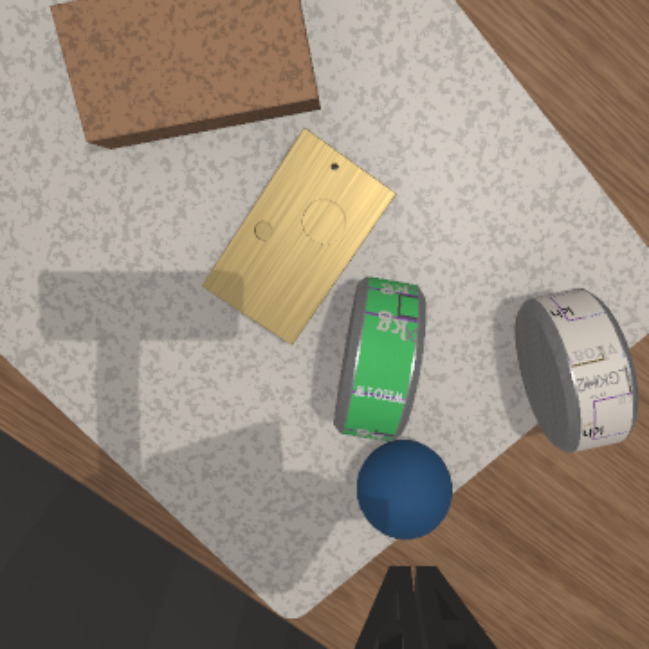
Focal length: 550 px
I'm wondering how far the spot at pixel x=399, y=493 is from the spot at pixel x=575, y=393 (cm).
11 cm
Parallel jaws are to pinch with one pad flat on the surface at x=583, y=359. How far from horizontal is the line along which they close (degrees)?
66 degrees
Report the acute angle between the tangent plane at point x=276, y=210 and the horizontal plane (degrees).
0 degrees
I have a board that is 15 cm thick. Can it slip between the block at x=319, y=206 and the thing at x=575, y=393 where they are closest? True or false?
False
